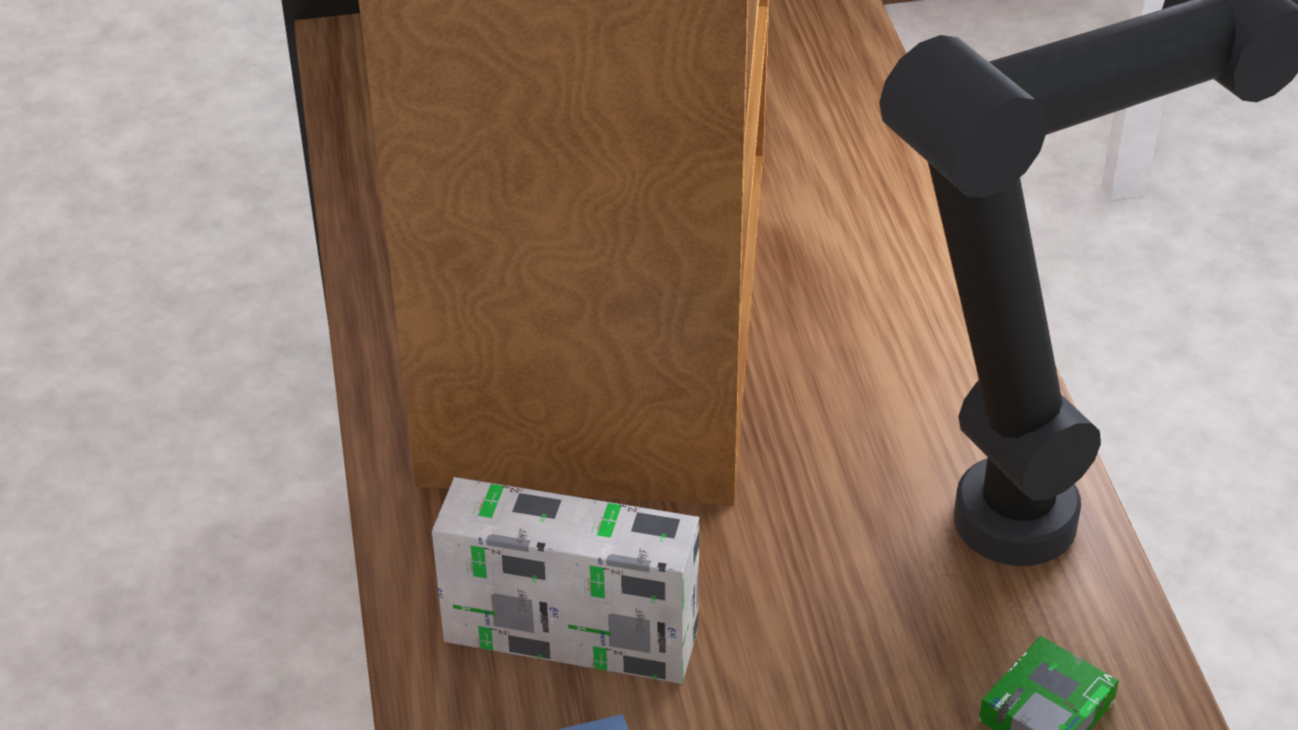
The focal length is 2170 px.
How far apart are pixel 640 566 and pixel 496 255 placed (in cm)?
26.8

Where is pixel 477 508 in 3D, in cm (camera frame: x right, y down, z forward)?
(-13.2, 11.0, 167.2)

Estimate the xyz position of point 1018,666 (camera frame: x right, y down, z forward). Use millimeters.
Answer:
(286, 234, 1686)

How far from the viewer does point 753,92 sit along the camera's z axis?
1.968m

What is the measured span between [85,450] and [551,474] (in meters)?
1.319

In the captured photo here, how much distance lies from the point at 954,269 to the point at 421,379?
0.462m

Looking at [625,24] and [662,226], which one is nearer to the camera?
[625,24]

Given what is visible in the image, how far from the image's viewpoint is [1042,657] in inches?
66.63

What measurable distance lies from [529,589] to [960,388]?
49.1cm

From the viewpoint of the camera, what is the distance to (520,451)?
183.2 centimetres

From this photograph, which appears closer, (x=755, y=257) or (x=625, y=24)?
(x=625, y=24)

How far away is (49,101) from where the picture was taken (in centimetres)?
357.6

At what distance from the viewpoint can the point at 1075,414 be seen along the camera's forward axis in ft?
5.656

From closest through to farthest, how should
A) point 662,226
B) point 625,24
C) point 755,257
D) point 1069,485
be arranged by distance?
point 625,24, point 662,226, point 1069,485, point 755,257

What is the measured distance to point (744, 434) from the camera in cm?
191.7

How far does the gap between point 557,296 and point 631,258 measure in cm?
7.3

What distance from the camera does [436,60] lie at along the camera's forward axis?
1.568 meters

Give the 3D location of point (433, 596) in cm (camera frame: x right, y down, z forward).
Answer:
(-17.7, 18.9, 178.1)

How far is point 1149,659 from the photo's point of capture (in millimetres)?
1725

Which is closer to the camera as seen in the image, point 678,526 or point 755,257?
point 678,526

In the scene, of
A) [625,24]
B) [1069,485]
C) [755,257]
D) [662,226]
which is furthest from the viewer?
[755,257]

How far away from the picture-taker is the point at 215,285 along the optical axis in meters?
3.227

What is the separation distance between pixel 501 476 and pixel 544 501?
0.604ft
